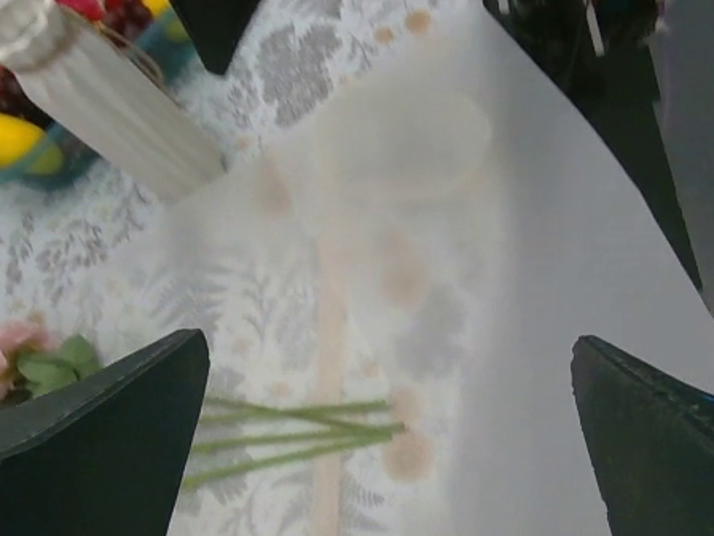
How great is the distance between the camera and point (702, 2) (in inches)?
21.86

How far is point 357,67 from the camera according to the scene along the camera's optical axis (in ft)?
2.190

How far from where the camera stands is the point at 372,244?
0.580 metres

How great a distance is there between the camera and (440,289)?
0.540 m

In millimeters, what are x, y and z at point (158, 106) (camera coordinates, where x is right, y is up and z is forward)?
(-180, 147, 578)

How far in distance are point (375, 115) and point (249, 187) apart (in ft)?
0.490

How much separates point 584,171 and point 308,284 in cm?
26.8

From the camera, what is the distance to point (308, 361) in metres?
0.559

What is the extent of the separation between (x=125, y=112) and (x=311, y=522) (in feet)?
1.243

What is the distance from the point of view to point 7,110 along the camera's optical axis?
2.349 feet

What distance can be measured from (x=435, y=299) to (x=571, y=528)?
0.682 feet

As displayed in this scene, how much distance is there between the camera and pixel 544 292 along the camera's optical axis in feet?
1.663

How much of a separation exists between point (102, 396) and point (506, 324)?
438mm

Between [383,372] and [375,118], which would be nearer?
[383,372]

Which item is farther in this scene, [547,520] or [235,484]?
[235,484]

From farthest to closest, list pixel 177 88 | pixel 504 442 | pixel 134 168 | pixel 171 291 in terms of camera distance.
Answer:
pixel 177 88 > pixel 171 291 > pixel 134 168 > pixel 504 442

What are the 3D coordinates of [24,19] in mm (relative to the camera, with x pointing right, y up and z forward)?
(-263, 197, 508)

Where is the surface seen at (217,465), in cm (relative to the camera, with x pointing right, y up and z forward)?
(-12.2, -17.2, 55.2)

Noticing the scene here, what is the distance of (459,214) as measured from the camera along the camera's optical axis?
22.06 inches

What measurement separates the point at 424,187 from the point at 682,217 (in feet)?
0.733

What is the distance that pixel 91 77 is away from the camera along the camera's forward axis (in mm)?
515

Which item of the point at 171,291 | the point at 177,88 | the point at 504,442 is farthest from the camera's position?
the point at 177,88

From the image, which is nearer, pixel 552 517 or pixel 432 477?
pixel 552 517
